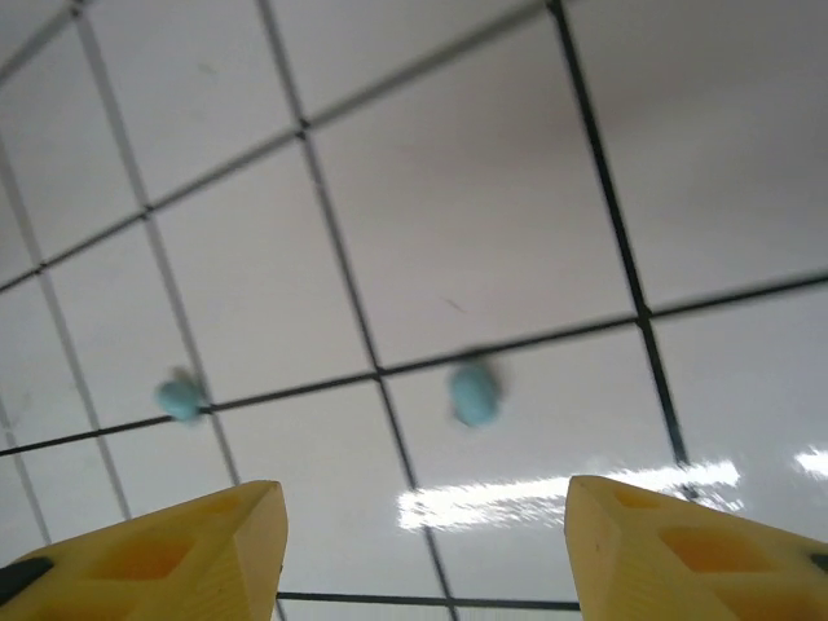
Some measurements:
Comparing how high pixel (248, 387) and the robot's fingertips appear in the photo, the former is higher.
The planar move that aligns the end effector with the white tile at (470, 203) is 1.7cm right and 2.9cm up.
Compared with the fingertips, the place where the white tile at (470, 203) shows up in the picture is higher.
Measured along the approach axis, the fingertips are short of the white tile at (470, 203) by 10.6cm.
